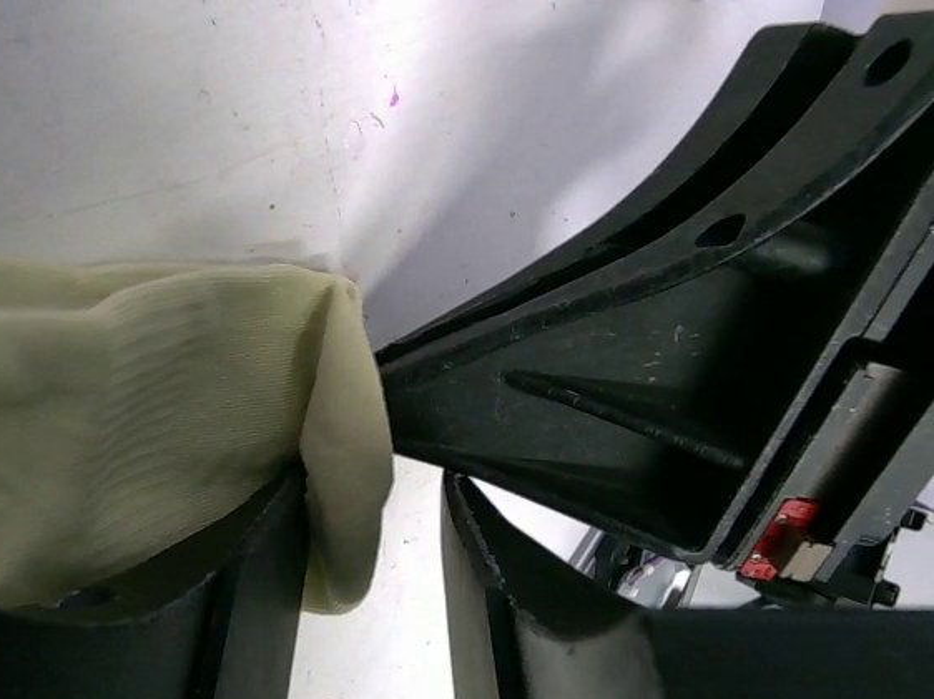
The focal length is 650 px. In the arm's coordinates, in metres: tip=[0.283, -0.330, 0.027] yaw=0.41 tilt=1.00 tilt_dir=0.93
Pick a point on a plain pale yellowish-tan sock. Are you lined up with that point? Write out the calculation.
Plain pale yellowish-tan sock: pixel (72, 415)
Where the gripper would land if lowered vertically: (316, 455)
Error right in the picture ≈ -0.058 m
Error up in the picture ≈ 0.036 m
Picture right, in the arm's axes = (cos(yaw), sin(yaw)) = (cos(0.41), sin(0.41)) = (0.917, 0.399)
Picture up, in the arm's axes = (-sin(yaw), cos(yaw)) = (-0.399, 0.917)
Move = error right * picture right + error up * picture up = -0.058 * (0.917, 0.399) + 0.036 * (-0.399, 0.917) = (-0.068, 0.010) m
Target = tip + move = (0.283, -0.330) + (-0.068, 0.010) = (0.215, -0.320) m
Distance to move = sqrt((-0.068)^2 + 0.010^2) = 0.069 m
Lined up (within 0.02 m)? 0.069 >= 0.02, so no
